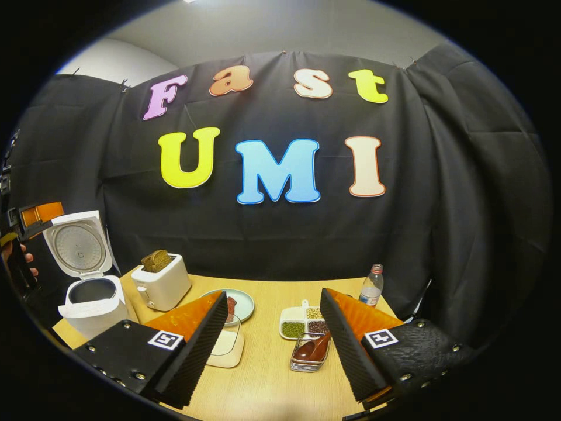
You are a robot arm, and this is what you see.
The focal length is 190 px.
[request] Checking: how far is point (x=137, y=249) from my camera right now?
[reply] The depth is 77.2 cm.
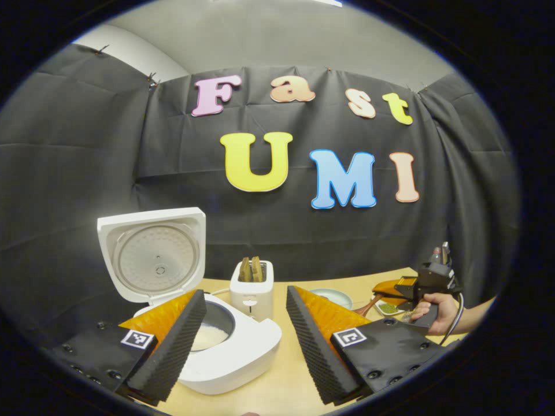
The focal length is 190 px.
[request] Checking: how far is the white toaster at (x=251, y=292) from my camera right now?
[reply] The depth is 48.0 cm.
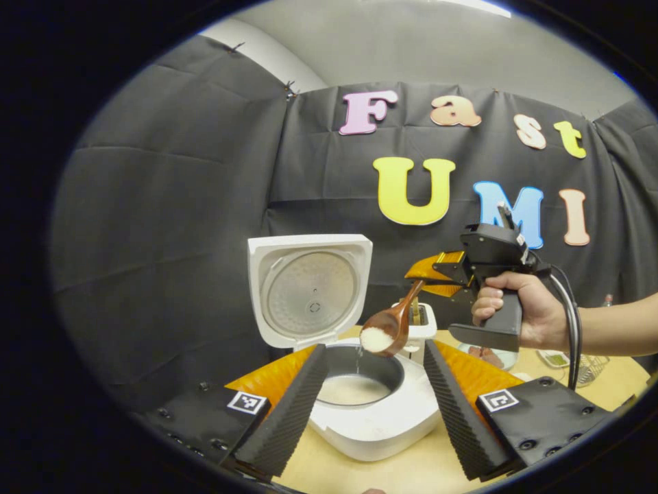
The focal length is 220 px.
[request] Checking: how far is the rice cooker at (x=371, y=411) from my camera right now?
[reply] The depth is 25.0 cm.
